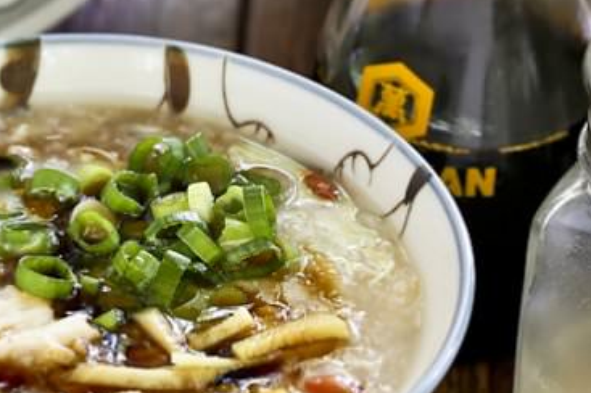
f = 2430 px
Estimate depth: the yellow label on bottle at <398, 99>.
1: 36.0cm
2: 56.4cm
Answer:
2
i need the depth for the chopped green onion at <45, 277>
1: 50.8cm
2: 75.3cm
Answer:
1
How long is it, the yellow label on bottle at <398, 99>?
1: 3.7cm
2: 6.6cm
3: 2.1cm
Answer:
3
